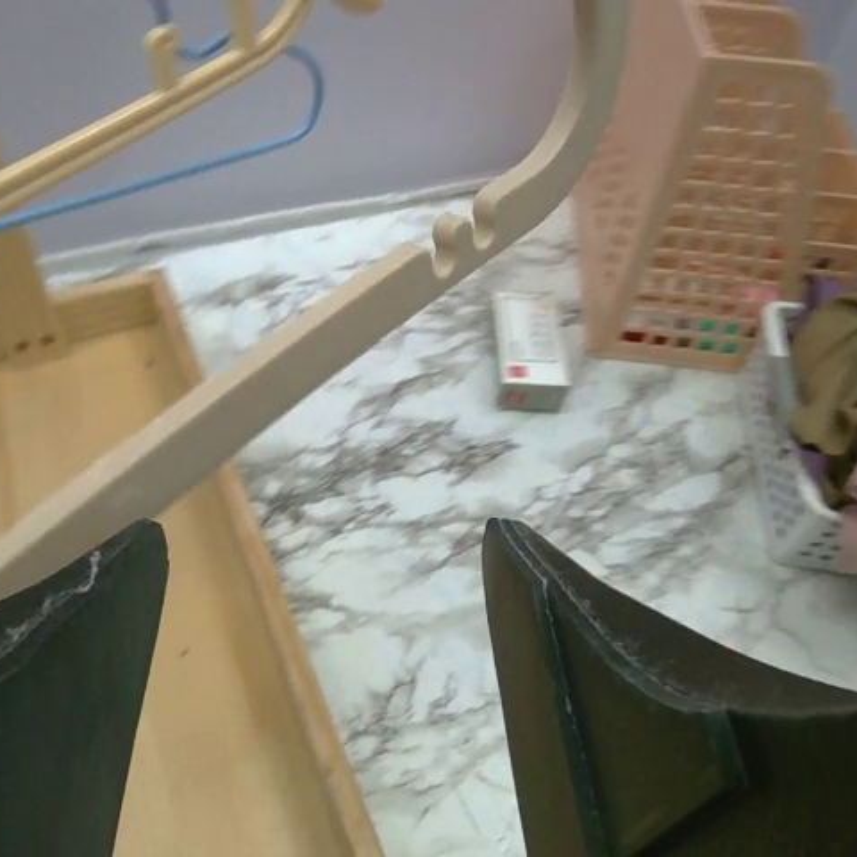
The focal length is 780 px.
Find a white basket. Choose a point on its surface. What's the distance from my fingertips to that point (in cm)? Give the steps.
Where the fingertips would meet: at (328, 535), depth ≈ 14.9 cm
White basket: at (797, 516), depth ≈ 53.6 cm
Forward = object depth − fingertip depth = 53.6 − 14.9 = 38.7 cm
Right of the fingertips ≈ 30.8 cm
Down from the fingertips ≈ 3.6 cm
Straight-line distance = √(forward² + right² + down²) = √(38.7² + 30.8² + 3.6²) = 49.6 cm
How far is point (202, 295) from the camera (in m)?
0.73
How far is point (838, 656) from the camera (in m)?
0.53
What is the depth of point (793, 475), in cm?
54.7
